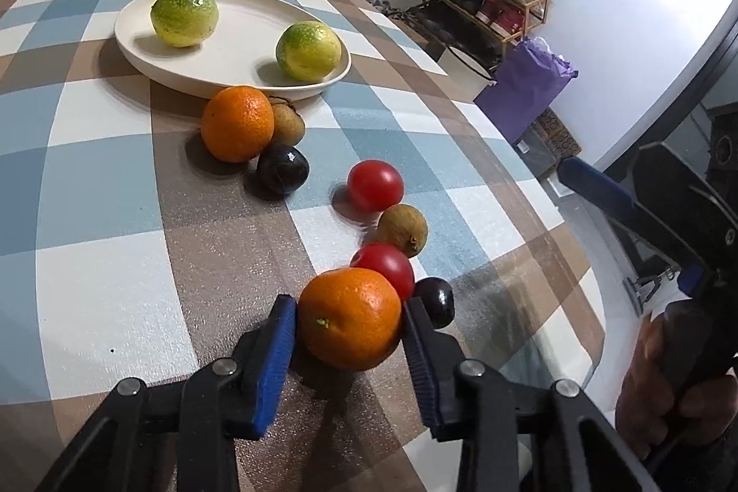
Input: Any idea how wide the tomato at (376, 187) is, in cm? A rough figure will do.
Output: roughly 4 centimeters
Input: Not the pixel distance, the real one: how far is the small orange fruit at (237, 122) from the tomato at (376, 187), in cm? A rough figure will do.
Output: roughly 9 centimeters
